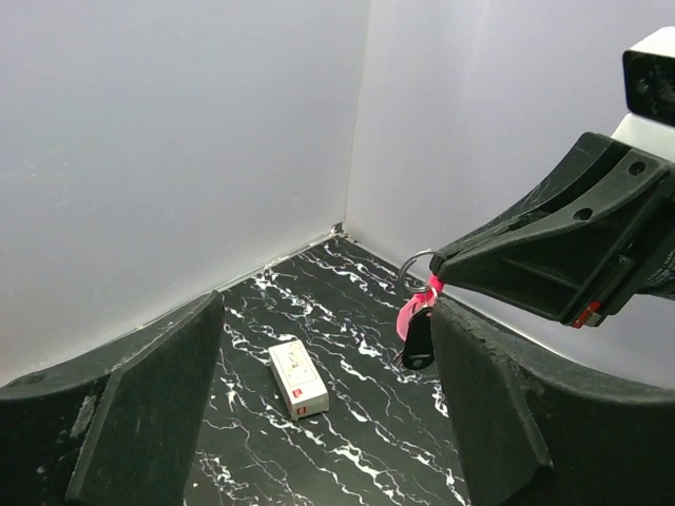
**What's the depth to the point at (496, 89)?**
I'd estimate 67.1 cm.

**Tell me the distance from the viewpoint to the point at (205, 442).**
About 53.1 cm.

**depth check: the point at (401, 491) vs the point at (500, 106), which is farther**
That's the point at (500, 106).

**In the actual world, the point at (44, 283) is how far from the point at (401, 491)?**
Roughly 55.5 cm.

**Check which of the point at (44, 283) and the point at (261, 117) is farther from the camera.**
The point at (261, 117) lies farther out.

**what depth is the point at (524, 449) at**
Roughly 7.8 cm from the viewpoint.

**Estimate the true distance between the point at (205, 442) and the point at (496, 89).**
My estimate is 68.7 cm.

